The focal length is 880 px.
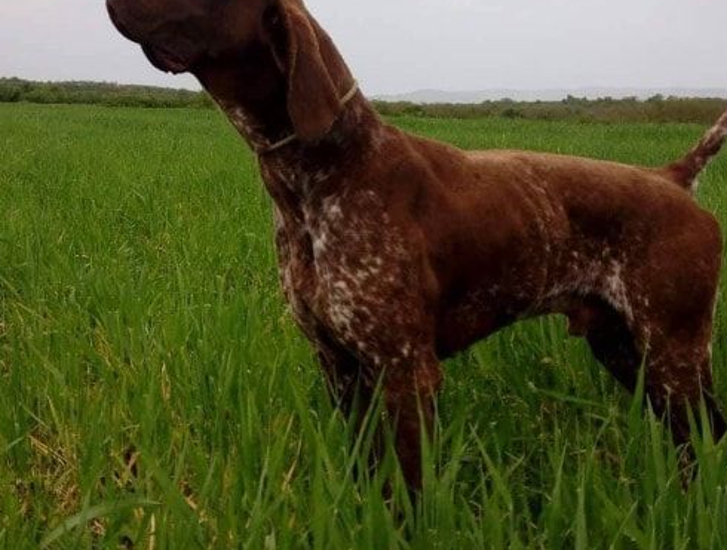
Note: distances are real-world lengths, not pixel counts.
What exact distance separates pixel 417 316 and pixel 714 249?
1000 mm

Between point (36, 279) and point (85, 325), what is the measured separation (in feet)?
3.10

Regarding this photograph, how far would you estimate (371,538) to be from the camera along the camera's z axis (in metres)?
1.69

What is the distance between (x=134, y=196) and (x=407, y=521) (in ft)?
18.8

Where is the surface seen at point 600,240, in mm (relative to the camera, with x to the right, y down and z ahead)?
(705, -107, 2663)

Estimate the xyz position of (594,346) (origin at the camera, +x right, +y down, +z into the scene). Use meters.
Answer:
(0.77, 0.23, 3.01)

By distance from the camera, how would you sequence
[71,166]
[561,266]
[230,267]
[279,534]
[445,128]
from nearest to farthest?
[279,534], [561,266], [230,267], [71,166], [445,128]

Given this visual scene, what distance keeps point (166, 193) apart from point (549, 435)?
210 inches

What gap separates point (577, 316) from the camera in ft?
9.30

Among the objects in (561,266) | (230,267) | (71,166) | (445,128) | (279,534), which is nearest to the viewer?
(279,534)

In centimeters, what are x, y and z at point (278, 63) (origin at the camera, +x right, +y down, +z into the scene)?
(-22, -55, 223)

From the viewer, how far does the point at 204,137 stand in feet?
53.8

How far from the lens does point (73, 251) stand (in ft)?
16.7

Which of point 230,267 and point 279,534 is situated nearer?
point 279,534

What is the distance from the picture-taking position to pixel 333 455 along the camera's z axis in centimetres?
225

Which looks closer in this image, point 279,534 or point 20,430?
point 279,534

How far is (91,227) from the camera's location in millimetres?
5682

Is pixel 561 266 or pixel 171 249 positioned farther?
pixel 171 249

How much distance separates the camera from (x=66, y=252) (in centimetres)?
474

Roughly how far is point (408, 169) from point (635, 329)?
2.90 ft

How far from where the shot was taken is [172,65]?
88.9 inches

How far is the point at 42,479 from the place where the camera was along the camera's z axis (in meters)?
2.45

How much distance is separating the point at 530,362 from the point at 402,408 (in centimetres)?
134
